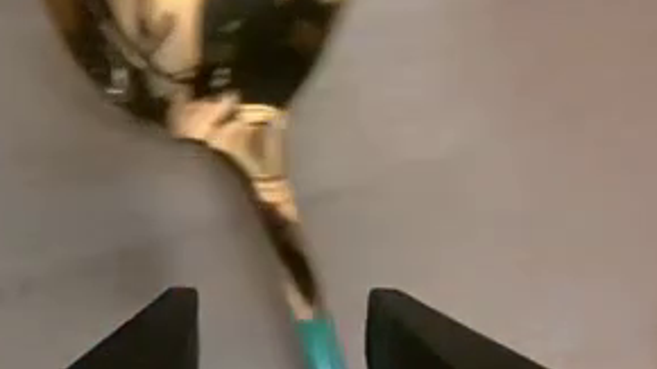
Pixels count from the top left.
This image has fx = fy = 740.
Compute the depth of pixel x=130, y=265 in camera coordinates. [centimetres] 10.5
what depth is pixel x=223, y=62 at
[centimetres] 9.9
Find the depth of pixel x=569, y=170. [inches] 5.4
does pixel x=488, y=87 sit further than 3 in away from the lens yes
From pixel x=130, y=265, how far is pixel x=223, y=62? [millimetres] 33
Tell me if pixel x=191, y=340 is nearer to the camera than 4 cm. no
